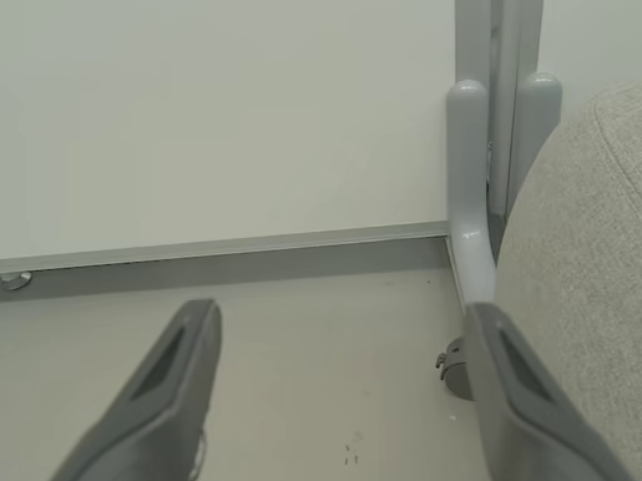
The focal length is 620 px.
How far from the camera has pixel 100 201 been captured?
68.8 centimetres

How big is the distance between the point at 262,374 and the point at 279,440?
0.086m

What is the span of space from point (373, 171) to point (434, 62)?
12.7 centimetres

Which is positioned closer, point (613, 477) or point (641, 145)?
point (613, 477)

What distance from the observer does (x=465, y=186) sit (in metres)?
0.640

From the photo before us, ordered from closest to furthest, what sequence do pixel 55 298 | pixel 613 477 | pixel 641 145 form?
1. pixel 613 477
2. pixel 641 145
3. pixel 55 298

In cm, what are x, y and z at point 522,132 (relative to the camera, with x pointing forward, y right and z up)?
(60.4, 19.7, 10.5)

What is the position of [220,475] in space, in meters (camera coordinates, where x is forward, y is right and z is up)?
(0.540, -0.090, -0.212)

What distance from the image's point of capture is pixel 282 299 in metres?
0.725

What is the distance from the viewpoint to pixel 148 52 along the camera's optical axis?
58.8cm

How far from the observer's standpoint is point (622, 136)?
288 mm

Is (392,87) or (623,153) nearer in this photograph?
(623,153)

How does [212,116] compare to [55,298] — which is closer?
[212,116]

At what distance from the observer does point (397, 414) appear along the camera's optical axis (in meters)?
0.568

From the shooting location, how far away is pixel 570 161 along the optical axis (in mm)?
311

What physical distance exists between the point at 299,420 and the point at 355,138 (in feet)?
0.939

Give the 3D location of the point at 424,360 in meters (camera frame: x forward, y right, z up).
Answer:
(0.615, 0.105, -0.122)

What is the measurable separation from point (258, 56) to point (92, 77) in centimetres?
16.6

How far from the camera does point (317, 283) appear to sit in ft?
2.422

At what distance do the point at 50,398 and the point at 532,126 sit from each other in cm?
57.2

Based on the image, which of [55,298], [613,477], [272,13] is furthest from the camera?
[55,298]

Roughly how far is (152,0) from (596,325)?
0.485 meters

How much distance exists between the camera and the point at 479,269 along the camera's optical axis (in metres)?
0.608
